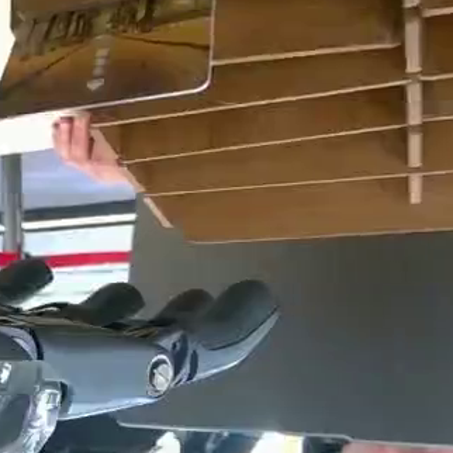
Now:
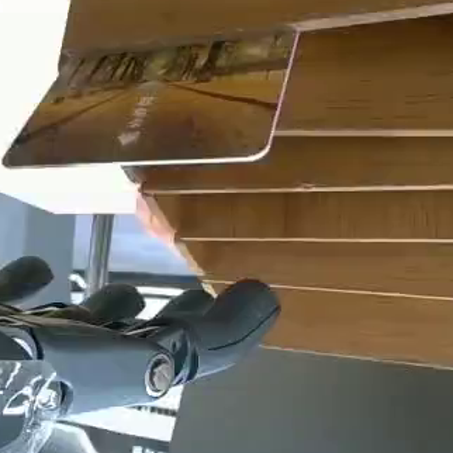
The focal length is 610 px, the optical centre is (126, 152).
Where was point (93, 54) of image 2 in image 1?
[44, 14]
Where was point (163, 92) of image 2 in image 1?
[115, 43]
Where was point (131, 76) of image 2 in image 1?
[83, 32]
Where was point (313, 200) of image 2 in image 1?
[230, 115]
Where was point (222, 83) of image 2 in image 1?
[162, 32]
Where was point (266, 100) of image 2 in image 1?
[200, 42]
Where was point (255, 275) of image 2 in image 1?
[187, 183]
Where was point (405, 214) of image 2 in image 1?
[304, 117]
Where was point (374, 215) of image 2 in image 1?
[281, 122]
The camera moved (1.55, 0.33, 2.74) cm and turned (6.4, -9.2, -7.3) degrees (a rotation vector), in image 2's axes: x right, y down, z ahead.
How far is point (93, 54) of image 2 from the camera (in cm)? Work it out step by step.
Same point in image 1: (44, 14)
Lens distortion: small
Corrected for the turn = (44, 14) rotated by (-6.4, 9.2, 7.3) degrees = (156, 82)
Parallax in x = 156 - 93 = 63 px
Pixels from centre = 156 - 126 = 30 px
Depth = (focal length * move right - pixels from centre * move ahead) / parallax = (610 * 1.55 - 30 * 2.74) / 63 = (945.5 - 82.2) / 63 = 863.3 / 63 = 13.7 cm
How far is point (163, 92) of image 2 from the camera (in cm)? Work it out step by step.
Same point in image 1: (115, 43)
Lens distortion: small
Corrected for the turn = (115, 43) rotated by (-6.4, 9.2, 7.3) degrees = (223, 117)
Parallax in x = 223 - 163 = 60 px
Pixels from centre = 223 - 126 = 97 px
Depth = (focal length * move right - pixels from centre * move ahead) / parallax = (610 * 1.55 - 97 * 2.74) / 60 = (945.5 - 265.78) / 60 = 679.72 / 60 = 11.3 cm
